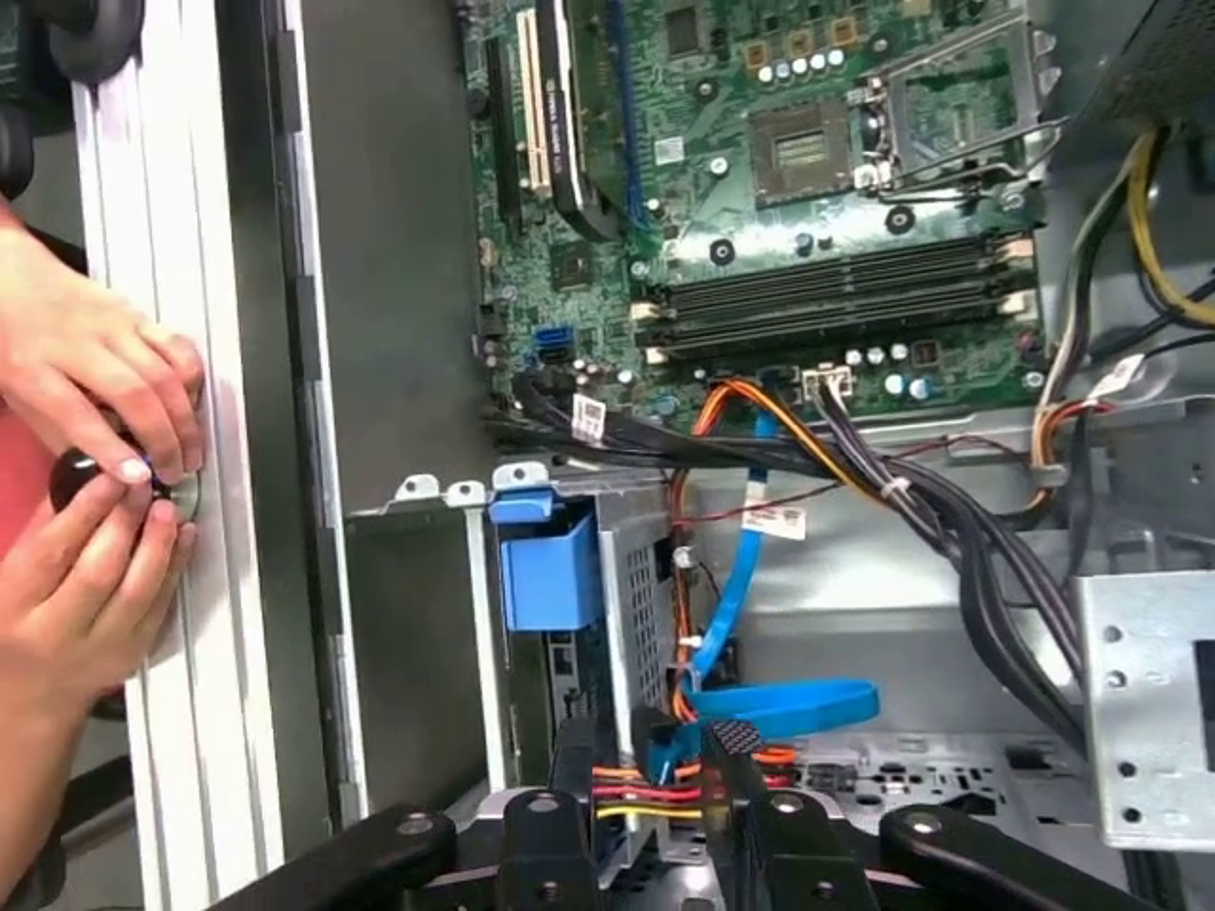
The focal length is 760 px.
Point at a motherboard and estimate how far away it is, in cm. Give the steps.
Pixel: (773, 190)
Endpoints: (477, 214), (1043, 214)
Apparent size = 1043 - 477 = 566 px
Real size ~ 25.4 cm
Depth = focal length * real size / apparent size = 760 * 25.4 / 566 = 34.1 cm
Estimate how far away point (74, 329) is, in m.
0.418
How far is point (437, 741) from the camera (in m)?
0.293
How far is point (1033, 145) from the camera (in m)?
0.293
